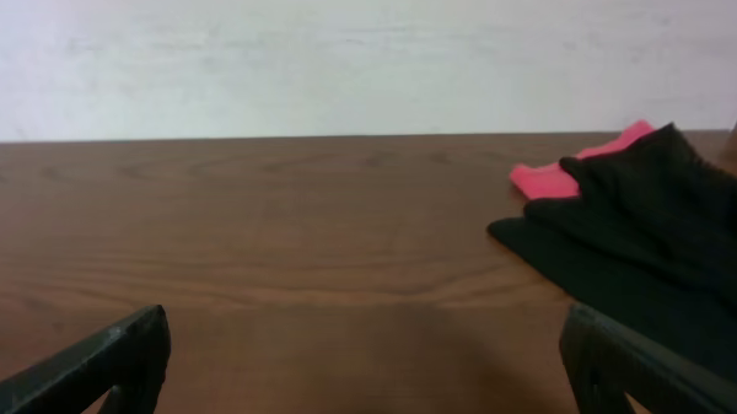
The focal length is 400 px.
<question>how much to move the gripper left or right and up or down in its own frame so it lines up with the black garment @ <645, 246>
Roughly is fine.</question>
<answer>right 0.26 meters and down 0.13 meters</answer>
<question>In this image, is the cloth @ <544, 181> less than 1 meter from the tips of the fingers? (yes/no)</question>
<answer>yes</answer>
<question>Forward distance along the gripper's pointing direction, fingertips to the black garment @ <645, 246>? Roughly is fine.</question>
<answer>roughly 0.24 meters</answer>
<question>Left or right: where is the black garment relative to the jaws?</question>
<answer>right</answer>
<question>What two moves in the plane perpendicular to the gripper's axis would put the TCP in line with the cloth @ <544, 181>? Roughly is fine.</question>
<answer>right 0.21 meters and down 0.11 meters</answer>
